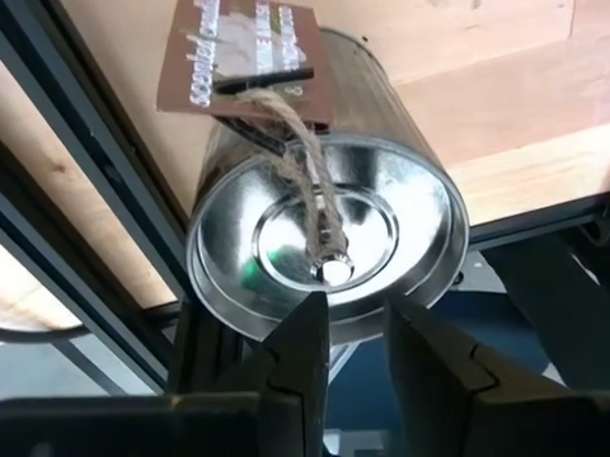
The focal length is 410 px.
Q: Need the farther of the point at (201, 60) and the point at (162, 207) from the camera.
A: Depth comparison of the point at (201, 60) and the point at (162, 207): the farther is the point at (162, 207).
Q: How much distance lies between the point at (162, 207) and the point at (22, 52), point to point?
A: The distance of the point at (162, 207) from the point at (22, 52) is about 78 millimeters.
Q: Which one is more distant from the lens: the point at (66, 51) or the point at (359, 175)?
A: Of the point at (66, 51) and the point at (359, 175), the one sitting further away is the point at (66, 51).
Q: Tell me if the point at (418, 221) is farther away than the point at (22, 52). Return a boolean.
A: false
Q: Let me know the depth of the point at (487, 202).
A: The point at (487, 202) appears at a camera distance of 222 millimeters.
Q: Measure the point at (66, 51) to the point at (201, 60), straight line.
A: The distance of the point at (66, 51) from the point at (201, 60) is about 90 millimeters.
